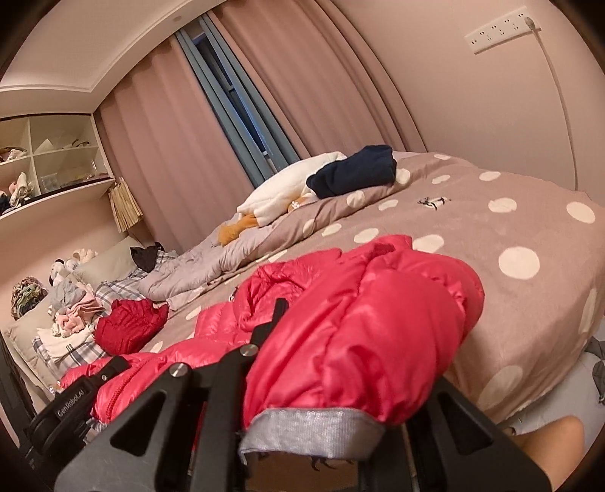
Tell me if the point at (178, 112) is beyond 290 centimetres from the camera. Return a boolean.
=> false
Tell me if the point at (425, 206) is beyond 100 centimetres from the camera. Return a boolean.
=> false
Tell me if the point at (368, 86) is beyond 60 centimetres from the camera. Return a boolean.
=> true
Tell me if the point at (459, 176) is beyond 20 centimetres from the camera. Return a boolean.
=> true
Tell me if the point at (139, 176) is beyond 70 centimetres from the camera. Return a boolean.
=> true
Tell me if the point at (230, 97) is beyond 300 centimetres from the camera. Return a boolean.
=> false
